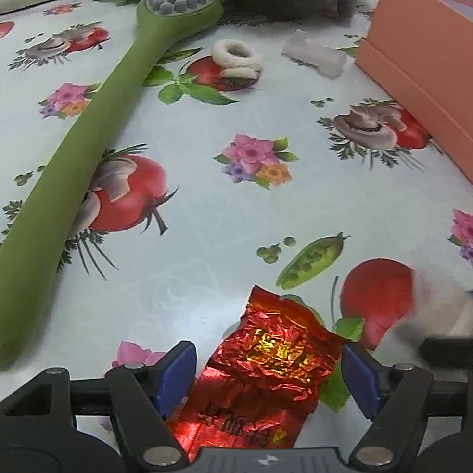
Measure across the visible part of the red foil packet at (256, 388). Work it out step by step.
Real size: about 4.9 cm
Edges: (209, 359), (305, 419)
Size in the image = sqrt((305 - 209)^2 + (419 - 359)^2) = 113 px
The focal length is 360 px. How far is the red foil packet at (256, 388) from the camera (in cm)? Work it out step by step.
Depth = focal length * real size / size in the image = 360 * 4.9 / 113 = 15.6 cm
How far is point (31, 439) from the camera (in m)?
0.054
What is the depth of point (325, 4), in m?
0.363
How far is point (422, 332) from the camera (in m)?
0.185
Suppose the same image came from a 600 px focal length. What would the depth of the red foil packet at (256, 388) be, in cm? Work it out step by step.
Depth = focal length * real size / size in the image = 600 * 4.9 / 113 = 26.0 cm
